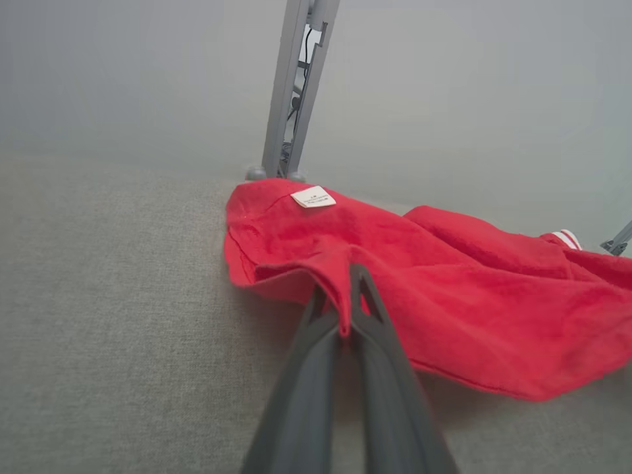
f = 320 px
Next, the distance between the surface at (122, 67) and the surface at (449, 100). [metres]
0.543 metres
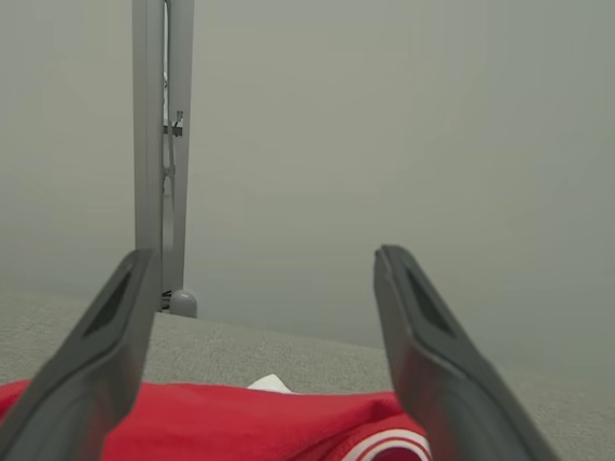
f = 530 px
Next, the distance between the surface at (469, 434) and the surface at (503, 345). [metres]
0.700 metres
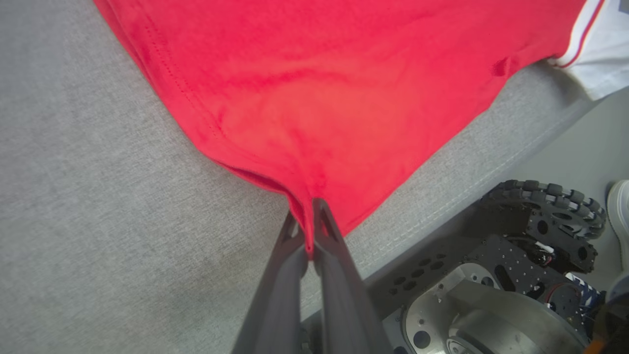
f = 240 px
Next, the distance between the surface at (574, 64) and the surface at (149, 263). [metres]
0.336 metres
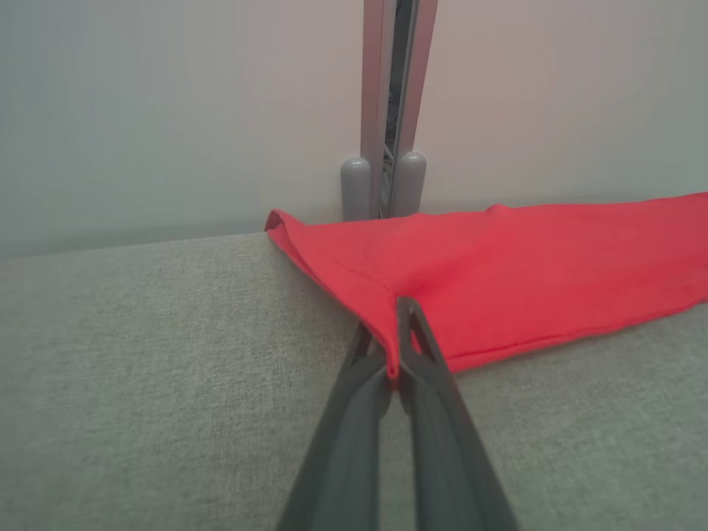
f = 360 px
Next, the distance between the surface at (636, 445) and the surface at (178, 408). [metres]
0.177 metres
